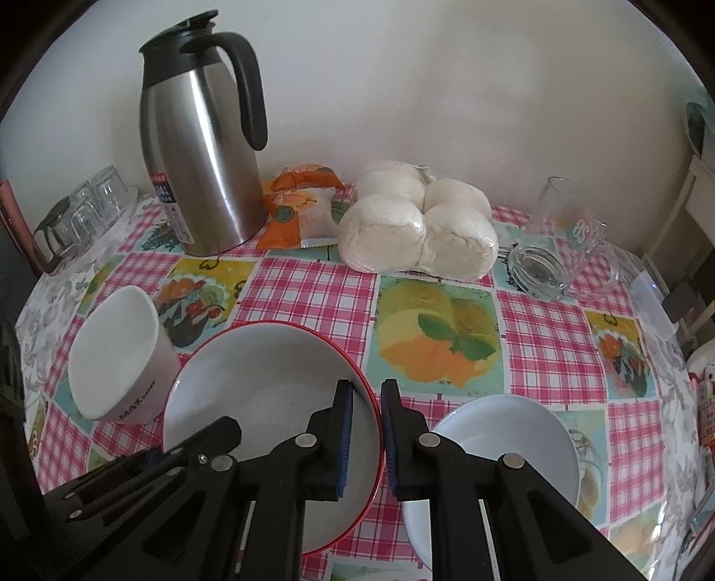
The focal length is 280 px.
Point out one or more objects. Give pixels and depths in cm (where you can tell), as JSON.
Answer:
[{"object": "pale blue-white bowl", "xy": [505, 447], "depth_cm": 13.9}, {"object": "red-rimmed white bowl", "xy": [259, 380], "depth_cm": 15.6}, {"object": "orange snack packet", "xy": [300, 206], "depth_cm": 26.3}, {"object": "plain white bowl", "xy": [116, 358]}, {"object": "steel thermos jug", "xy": [201, 157], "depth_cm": 19.9}]

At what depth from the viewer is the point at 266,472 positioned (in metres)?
0.064

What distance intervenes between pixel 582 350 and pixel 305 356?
0.887 ft

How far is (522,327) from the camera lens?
0.231 m

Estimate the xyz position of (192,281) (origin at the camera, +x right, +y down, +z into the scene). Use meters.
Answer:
(-0.187, -0.037, 0.260)

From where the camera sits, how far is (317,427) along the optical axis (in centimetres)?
9.2

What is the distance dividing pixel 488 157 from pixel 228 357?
0.420 meters

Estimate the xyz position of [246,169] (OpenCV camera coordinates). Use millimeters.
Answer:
(-127, -160, 251)

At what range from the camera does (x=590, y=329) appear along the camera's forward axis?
0.231 m

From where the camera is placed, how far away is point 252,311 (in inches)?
9.36

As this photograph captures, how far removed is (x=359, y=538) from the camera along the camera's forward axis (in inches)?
5.38

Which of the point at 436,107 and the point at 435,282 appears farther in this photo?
the point at 436,107

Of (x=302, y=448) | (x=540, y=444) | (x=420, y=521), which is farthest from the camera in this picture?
(x=540, y=444)

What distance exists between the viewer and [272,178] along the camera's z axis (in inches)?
15.85

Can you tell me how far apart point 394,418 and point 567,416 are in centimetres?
19.6

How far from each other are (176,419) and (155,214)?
16.19 inches

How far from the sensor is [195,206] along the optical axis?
0.233m

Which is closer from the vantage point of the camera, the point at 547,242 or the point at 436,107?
the point at 547,242
